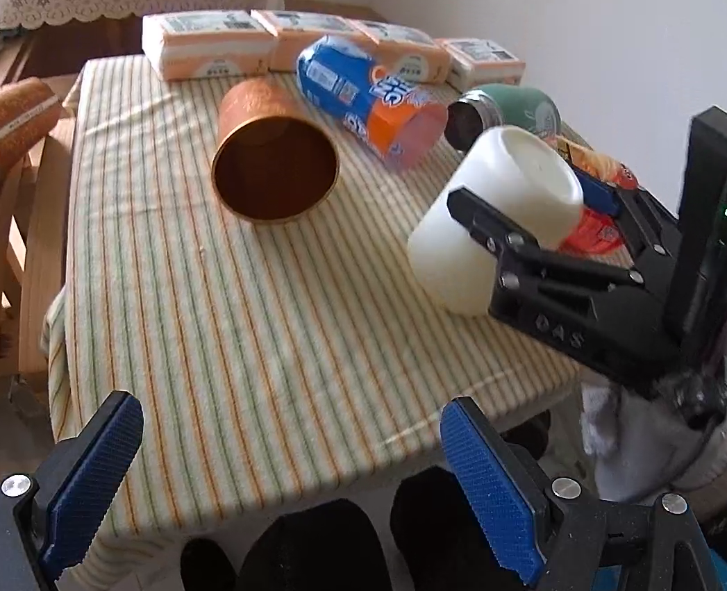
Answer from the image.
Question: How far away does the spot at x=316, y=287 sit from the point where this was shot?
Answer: 9.5 inches

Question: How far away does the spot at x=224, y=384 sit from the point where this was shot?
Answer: 7.6 inches

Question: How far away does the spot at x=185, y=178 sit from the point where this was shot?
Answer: 10.2 inches

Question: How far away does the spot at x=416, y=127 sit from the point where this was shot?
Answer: 11.9 inches

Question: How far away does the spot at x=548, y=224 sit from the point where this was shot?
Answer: 7.8 inches

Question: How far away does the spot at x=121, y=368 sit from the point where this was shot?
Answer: 6.9 inches

